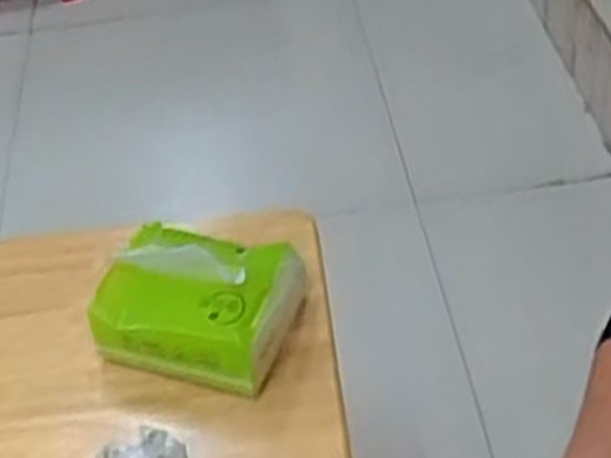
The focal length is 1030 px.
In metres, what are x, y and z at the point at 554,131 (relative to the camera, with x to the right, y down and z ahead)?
(0.462, -0.182, 1.922)

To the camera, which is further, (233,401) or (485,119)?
(485,119)

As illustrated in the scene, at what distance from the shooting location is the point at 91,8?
182.6 centimetres

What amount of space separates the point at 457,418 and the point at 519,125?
0.698 m

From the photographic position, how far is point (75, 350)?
59.6cm

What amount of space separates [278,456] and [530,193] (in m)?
0.942

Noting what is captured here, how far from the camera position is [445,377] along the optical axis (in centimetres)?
139.9

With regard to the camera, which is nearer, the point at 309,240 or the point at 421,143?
the point at 309,240

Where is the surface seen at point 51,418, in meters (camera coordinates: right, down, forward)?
(-0.140, 0.104, 0.571)

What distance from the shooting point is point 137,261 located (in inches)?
22.16

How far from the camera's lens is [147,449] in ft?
1.721

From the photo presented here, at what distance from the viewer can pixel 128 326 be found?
1.828 ft

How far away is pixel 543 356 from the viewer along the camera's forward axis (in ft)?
4.671

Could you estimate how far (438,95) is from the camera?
1.836 meters

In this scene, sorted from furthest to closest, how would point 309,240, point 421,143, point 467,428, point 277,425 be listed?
point 421,143 > point 467,428 > point 309,240 > point 277,425

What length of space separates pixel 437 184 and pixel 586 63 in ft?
1.467

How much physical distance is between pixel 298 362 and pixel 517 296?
2.918ft

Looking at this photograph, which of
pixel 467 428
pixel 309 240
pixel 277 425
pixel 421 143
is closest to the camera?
pixel 277 425

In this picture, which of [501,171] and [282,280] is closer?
[282,280]

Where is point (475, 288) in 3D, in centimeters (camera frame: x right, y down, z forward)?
(23.0, 7.9, 141.2)

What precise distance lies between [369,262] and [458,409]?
0.227 metres

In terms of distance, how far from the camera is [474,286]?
1.411 meters

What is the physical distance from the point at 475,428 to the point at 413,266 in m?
0.227
